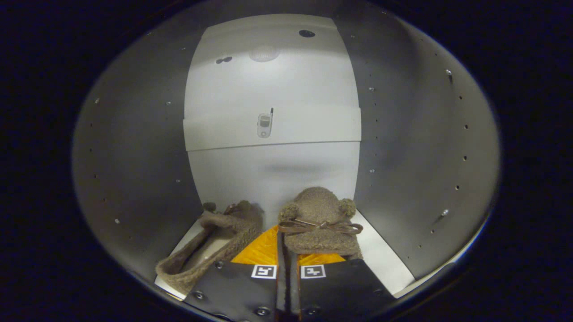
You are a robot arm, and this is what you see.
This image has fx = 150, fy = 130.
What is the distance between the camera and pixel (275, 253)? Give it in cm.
I'd say 8.7 cm.
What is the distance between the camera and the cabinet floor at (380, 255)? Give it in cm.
I'd say 14.8 cm.
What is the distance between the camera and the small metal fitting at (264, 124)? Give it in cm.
I'd say 23.9 cm.
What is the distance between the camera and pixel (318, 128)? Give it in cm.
I'd say 24.6 cm.
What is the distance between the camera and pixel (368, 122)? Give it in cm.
I'd say 22.4 cm.
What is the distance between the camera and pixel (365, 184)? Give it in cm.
I'd say 25.0 cm.
